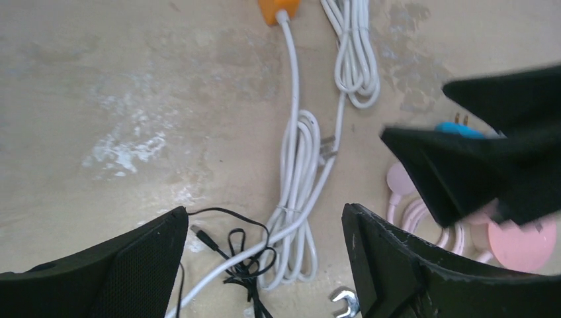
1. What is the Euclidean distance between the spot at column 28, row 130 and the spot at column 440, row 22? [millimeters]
488 millimeters
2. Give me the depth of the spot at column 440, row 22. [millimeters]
372 millimeters
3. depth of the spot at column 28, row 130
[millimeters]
267 millimeters
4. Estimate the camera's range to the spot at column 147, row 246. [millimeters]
107 millimeters
